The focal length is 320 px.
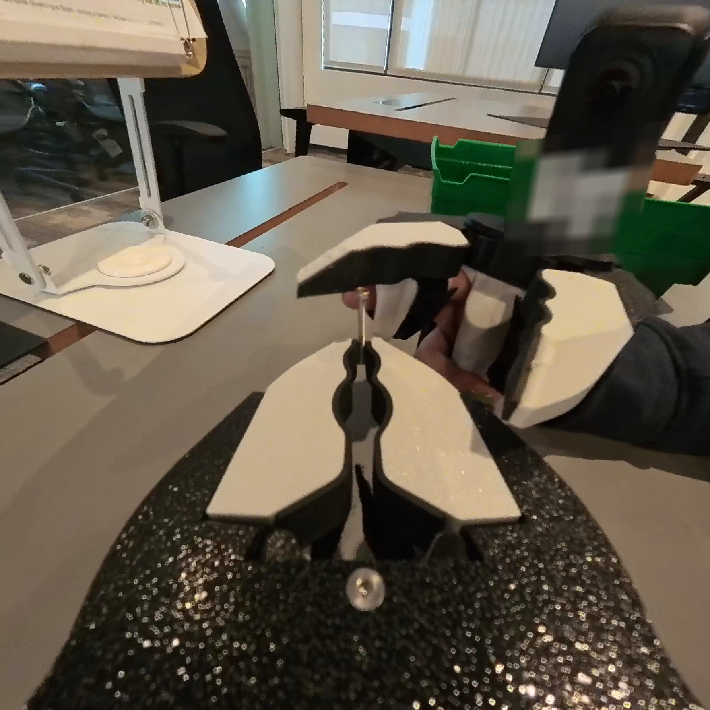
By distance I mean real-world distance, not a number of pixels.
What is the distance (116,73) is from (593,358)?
35.9cm

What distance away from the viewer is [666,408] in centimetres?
19.4

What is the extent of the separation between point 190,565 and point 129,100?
1.304ft

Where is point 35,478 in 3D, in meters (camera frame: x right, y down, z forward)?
(-0.163, 0.063, 0.168)

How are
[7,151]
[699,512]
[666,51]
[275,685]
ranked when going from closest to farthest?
[275,685], [666,51], [699,512], [7,151]

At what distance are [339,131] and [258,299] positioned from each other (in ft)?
13.649

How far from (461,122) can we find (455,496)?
874 mm

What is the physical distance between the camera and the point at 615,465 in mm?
198

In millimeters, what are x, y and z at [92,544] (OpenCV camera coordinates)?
(-118, 86, 147)

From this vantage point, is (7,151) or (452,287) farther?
(7,151)

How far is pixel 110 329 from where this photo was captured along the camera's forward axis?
254mm

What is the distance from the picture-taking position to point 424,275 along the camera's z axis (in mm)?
141

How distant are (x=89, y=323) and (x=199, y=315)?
7.9 centimetres

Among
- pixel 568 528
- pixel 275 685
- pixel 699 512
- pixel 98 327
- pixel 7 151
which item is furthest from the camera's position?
pixel 7 151

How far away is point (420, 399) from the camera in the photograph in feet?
0.304

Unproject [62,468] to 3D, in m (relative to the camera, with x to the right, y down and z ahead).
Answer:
(-0.154, 0.060, 0.172)

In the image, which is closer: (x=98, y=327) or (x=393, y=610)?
(x=393, y=610)

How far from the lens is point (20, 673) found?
0.115 metres

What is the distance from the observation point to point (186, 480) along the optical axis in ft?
0.229

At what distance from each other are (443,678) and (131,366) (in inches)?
10.11

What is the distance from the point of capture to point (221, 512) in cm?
6.4

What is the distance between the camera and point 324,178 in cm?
64.4

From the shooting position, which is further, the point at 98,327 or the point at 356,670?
the point at 98,327
